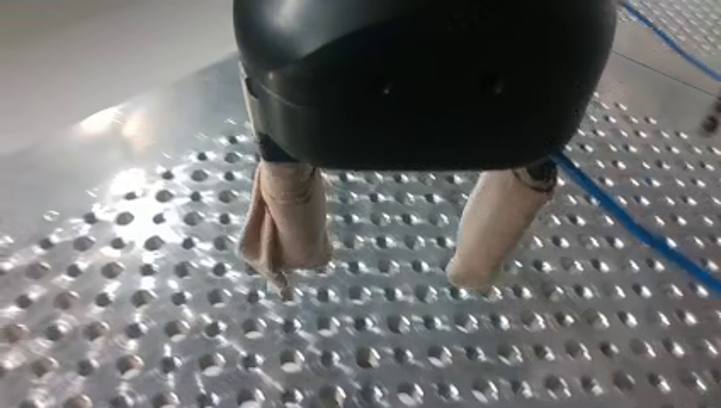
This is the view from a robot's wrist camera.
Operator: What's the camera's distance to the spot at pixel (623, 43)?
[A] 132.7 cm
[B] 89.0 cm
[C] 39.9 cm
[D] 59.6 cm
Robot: [C]
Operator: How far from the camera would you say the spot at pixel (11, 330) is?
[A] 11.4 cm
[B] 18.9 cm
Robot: [B]
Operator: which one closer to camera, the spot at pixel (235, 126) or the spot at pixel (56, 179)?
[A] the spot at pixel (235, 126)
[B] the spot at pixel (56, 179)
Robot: [B]
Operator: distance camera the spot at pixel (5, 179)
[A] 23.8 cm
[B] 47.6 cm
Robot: [A]
